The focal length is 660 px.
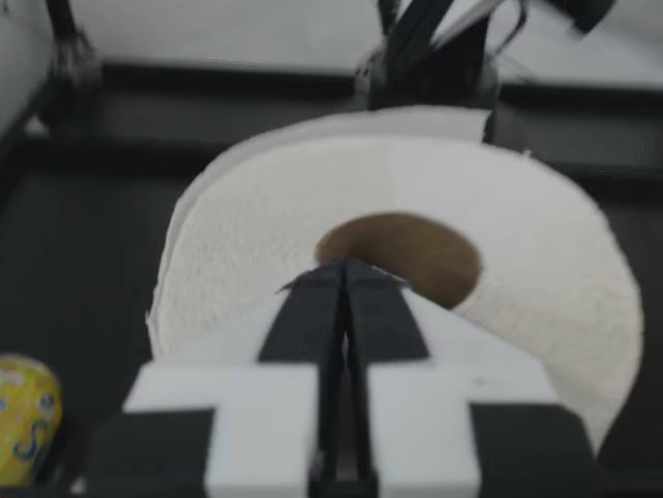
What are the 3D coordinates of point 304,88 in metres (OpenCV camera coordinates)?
(-0.053, -0.174, 0.737)

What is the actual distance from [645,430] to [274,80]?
1.699 ft

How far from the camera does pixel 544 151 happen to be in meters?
0.658

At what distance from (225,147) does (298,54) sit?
176mm

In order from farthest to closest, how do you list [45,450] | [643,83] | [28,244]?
[643,83] → [28,244] → [45,450]

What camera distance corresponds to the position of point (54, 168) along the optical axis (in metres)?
0.616

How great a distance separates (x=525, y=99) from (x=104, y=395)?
51.9cm

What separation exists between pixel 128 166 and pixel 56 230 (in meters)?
0.089

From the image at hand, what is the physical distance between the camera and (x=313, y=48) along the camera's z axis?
75.2 cm

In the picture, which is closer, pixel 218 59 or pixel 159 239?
pixel 159 239

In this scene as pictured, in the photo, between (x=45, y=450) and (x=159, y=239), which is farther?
(x=159, y=239)

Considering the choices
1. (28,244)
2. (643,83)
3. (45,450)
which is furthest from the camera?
(643,83)

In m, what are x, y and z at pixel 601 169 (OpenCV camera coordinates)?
(0.236, -0.071, 0.627)

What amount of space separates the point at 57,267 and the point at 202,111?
24.8 centimetres

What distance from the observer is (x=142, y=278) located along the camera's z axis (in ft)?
1.730

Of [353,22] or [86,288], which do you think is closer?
[86,288]

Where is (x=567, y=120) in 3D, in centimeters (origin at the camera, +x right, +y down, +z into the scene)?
(22.7, -13.1, 69.8)

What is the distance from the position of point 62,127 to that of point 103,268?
0.714 feet

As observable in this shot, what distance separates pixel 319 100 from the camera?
0.722 metres

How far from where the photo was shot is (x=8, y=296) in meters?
0.513

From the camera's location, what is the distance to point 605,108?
0.712 metres

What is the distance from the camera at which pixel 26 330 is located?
0.487 metres

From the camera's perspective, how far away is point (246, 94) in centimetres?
72.8
